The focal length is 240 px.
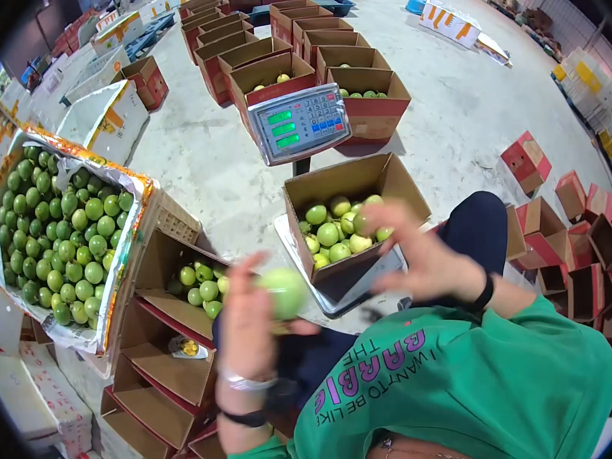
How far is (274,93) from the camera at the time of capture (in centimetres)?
70.3

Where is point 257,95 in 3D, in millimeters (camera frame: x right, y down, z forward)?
(-167, -443, 680)

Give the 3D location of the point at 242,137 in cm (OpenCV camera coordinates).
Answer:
(-27.5, -39.5, 93.3)

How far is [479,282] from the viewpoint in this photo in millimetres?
220

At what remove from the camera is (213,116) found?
979 millimetres

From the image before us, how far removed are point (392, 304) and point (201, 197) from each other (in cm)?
81.7

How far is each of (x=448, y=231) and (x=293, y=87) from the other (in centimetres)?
68.5

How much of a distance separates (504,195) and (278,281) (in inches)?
50.33

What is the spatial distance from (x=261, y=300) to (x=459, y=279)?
21.6cm

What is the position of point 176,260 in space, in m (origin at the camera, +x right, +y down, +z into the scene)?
(-0.414, 0.097, 0.665)

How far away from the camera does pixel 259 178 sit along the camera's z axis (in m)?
0.887

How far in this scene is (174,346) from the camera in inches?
24.72

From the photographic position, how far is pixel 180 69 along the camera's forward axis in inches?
45.61

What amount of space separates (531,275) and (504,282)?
3.537 feet

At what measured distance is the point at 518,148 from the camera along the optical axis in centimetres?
83.5

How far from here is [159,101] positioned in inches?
39.32

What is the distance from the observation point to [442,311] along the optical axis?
1.079 ft

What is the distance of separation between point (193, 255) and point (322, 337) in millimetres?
503
